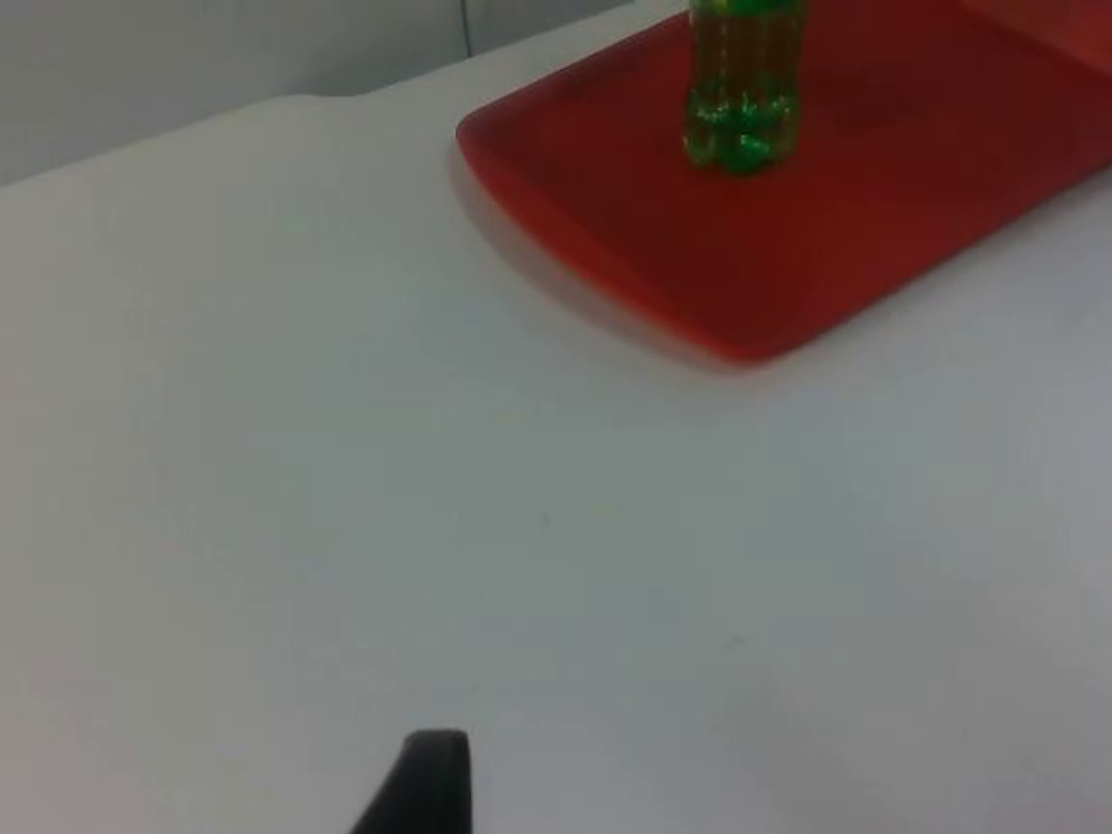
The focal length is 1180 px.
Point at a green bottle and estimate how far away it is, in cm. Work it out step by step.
Position in the image: (740, 126)
Endpoints: (692, 83), (796, 88)
Size in pixels = sqrt((796 - 692)^2 + (88 - 83)^2) = 104 px
Actual size ≈ 5.4 cm
Depth = focal length * actual size / size in pixels = 1180 * 5.4 / 104 = 61.3 cm
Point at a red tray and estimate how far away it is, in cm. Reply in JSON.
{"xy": [946, 120], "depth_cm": 66.8}
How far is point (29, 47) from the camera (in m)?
0.660
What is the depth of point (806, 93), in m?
0.696
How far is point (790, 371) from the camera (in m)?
0.556
